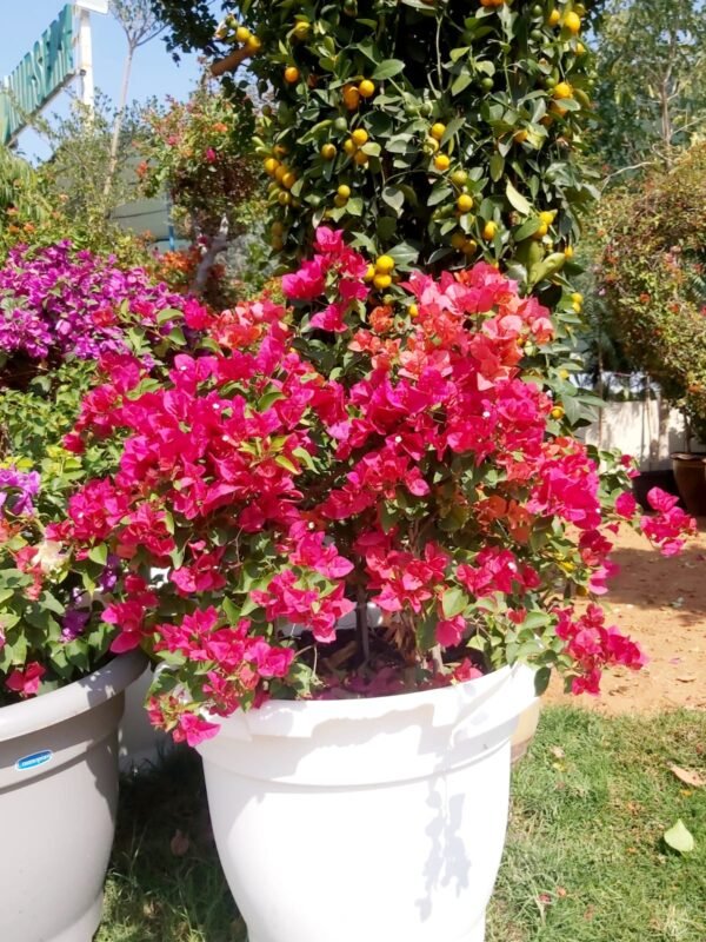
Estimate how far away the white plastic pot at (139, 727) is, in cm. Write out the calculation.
Edge pixels: (133, 681), (156, 764)
Real size ≈ 24.1 cm
Size in pixels = √((156 − 133)² + (764 − 681)²) = 86 px
Focal length ≈ 820 px
Depth = focal length × real size / size in pixels = 820 × 24.1 / 86 = 229.8 cm
